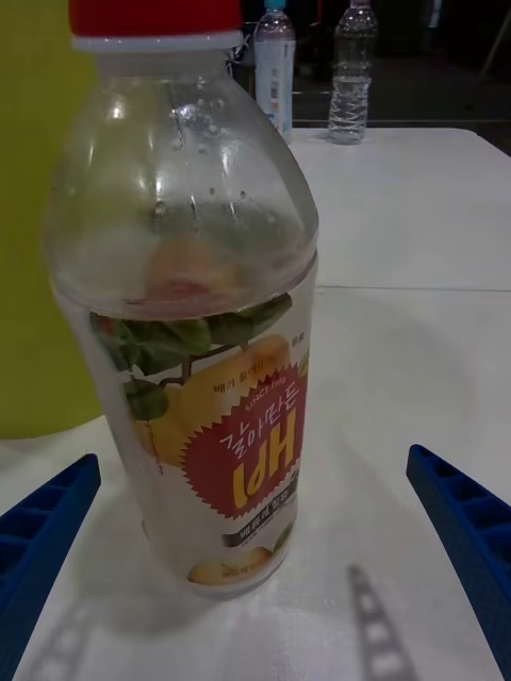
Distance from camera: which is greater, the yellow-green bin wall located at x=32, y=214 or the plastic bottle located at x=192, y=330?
the yellow-green bin wall

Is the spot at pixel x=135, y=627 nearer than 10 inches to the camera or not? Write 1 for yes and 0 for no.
1

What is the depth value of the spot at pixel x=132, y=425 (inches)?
4.4 inches

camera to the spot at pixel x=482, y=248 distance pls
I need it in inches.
16.0 inches

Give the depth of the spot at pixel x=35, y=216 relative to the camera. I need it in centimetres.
16.5 centimetres

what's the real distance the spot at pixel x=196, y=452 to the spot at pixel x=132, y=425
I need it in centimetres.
1.9 centimetres

